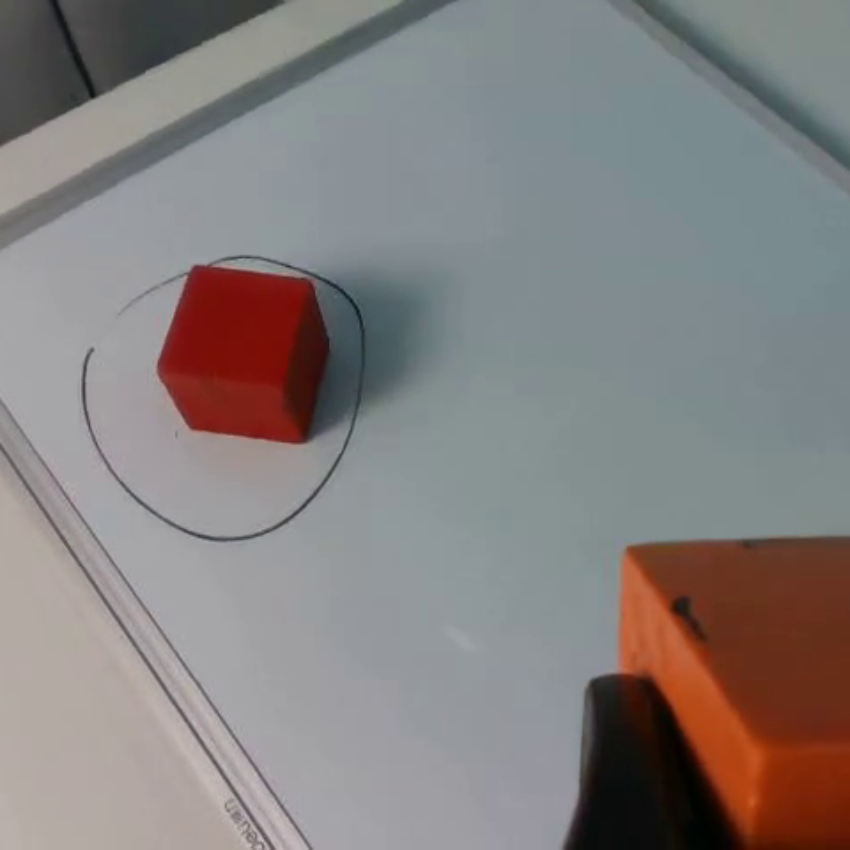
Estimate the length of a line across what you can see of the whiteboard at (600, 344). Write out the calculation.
Real size ≈ 36.4 cm
Edges: (157, 623), (844, 191)
Apparent size = √((844 − 157)² + (623 − 191)²) = 812 px
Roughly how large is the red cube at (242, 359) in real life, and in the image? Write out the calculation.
Real size ≈ 6.8 cm
Edges: (232, 434), (255, 273)
Apparent size = √((255 − 232)² + (434 − 273)²) = 163 px
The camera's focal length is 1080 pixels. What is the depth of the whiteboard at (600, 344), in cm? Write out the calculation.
Depth = focal length × real size ÷ apparent size = 1080 × 36.4 ÷ 812 = 48.4 cm
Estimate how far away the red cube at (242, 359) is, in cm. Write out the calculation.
Depth = focal length × real size ÷ apparent size = 1080 × 6.8 ÷ 163 = 45.1 cm
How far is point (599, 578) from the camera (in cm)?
42.4
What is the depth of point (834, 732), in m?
0.093
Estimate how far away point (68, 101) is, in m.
0.639
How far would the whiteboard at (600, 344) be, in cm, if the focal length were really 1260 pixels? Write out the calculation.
Depth = focal length × real size ÷ apparent size = 1260 × 36.4 ÷ 812 = 56.5 cm
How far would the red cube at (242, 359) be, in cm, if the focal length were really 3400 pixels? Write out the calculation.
Depth = focal length × real size ÷ apparent size = 3400 × 6.8 ÷ 163 = 141.8 cm
